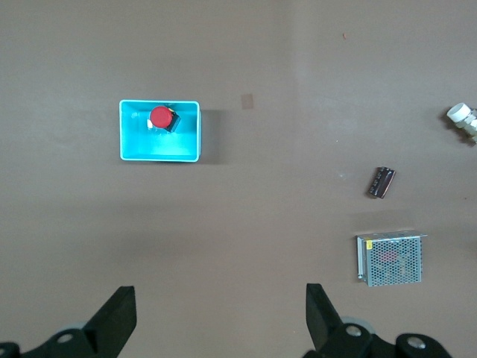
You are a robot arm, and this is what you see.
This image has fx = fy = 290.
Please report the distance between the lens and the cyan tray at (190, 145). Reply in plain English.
It's about 59 centimeters away.

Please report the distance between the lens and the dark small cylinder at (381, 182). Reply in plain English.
It's about 58 centimeters away.

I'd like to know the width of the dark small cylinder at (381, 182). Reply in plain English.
3 centimeters, roughly.

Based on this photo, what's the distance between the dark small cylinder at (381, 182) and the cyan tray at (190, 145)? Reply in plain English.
39 centimeters or so.

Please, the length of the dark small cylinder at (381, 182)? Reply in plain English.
Around 6 centimeters, longest side.

